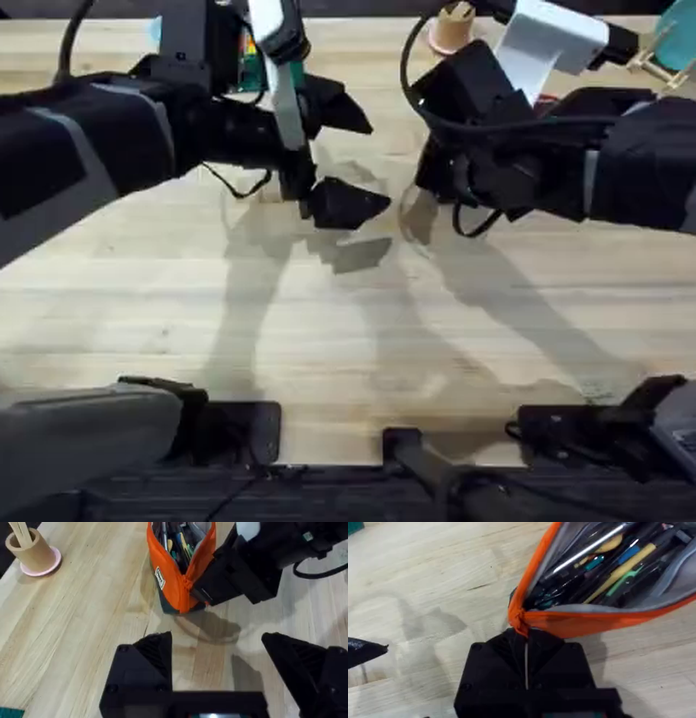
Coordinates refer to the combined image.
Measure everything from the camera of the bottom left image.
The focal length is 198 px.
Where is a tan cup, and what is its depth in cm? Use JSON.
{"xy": [32, 549], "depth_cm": 35.3}
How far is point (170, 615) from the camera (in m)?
0.352
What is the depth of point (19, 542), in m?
0.362
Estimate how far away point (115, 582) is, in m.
0.387
